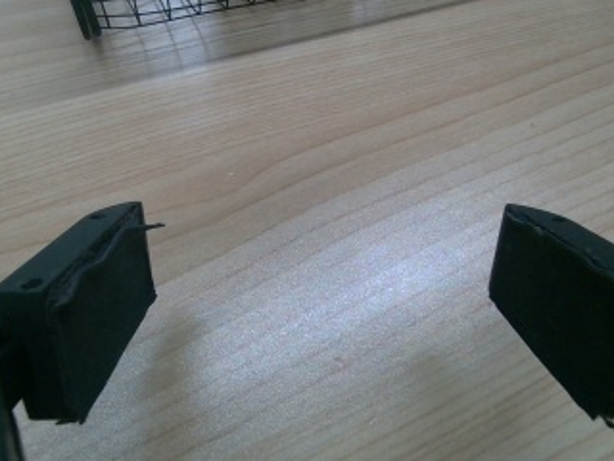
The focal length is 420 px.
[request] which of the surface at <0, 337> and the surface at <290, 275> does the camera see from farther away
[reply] The surface at <290, 275>
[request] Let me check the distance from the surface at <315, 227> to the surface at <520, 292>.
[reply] 6.5 cm
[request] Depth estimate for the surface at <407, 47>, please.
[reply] 19.1 cm
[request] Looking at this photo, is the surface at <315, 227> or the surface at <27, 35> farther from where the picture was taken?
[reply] The surface at <27, 35>
